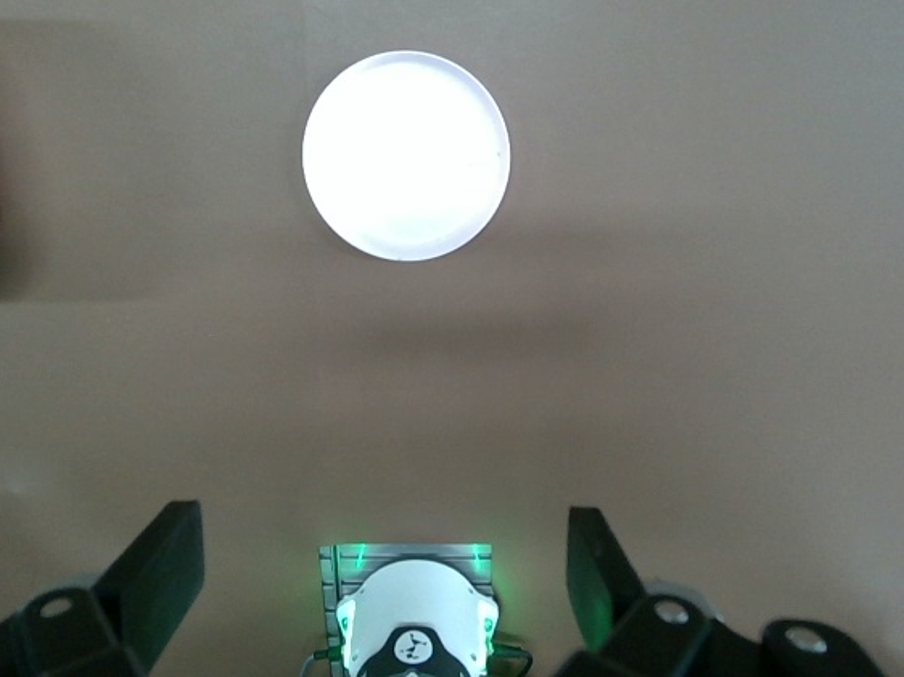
[request] Fingertips to the white plate seen at [404, 142], what's the distance?
[reply] About 45.0 cm straight-line.
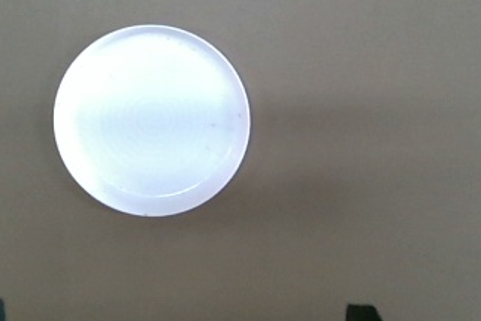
[request] Fingertips to the plate seen at [150, 111], what's the distance?
[reply] About 40.7 cm straight-line.
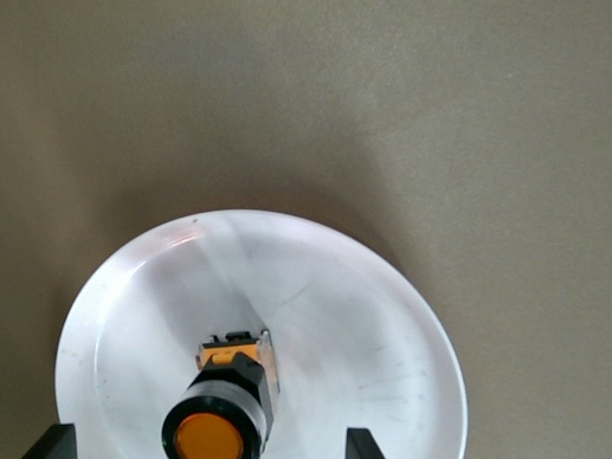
[request] Fingertips to the plate seen at [365, 353], what's the distance?
[reply] About 8.0 cm straight-line.
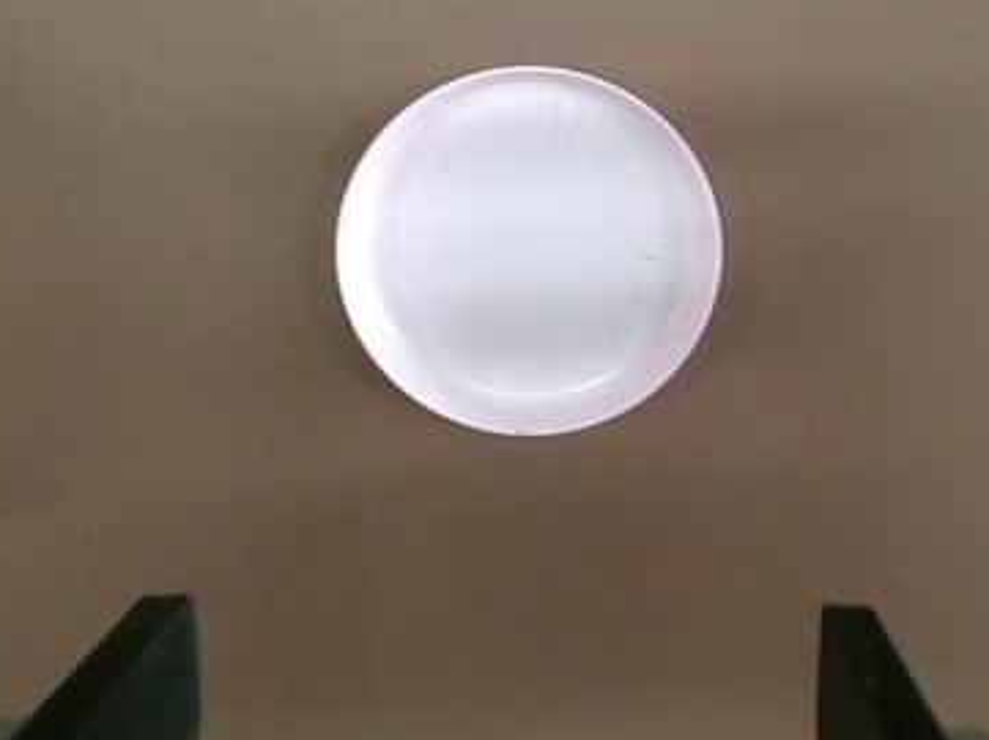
[request] Fingertips to the plate seen at [530, 223], what's the distance?
[reply] About 36.9 cm straight-line.
